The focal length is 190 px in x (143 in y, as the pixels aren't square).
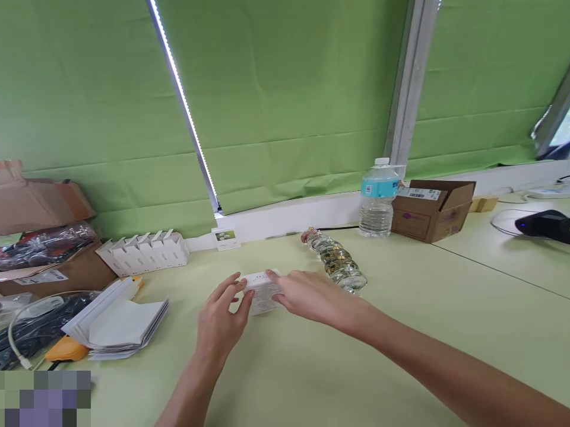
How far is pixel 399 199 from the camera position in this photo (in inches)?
24.69

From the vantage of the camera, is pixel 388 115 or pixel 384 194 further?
pixel 388 115

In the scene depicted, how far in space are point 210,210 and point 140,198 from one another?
22.2 cm

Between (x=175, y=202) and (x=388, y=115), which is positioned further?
(x=388, y=115)

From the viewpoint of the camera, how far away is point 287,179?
668mm

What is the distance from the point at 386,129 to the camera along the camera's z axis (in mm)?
732

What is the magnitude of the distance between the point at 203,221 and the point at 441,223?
2.245ft

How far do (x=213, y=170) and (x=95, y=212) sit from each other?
16.47 inches

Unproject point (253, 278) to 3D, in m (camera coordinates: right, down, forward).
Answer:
(-0.062, 0.161, 0.349)

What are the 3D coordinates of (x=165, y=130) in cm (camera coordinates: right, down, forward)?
(-31.7, -29.3, 43.8)

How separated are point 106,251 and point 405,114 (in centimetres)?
108.4

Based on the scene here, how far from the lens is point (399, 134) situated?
70.6 centimetres

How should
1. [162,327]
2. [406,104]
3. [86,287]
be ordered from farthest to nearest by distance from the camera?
[406,104] → [86,287] → [162,327]

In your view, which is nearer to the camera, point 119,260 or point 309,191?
point 119,260

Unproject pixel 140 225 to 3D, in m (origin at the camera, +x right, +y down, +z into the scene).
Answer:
(-0.460, 0.052, 0.523)

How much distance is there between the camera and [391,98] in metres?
0.667

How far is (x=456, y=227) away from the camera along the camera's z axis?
64.7cm

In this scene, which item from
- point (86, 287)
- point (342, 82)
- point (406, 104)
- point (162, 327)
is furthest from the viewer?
point (406, 104)

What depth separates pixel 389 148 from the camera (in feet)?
2.467

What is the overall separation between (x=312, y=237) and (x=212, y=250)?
0.338 metres

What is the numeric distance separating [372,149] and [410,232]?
1.411 feet

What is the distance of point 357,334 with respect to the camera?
21.2cm

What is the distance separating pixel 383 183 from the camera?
1.793ft
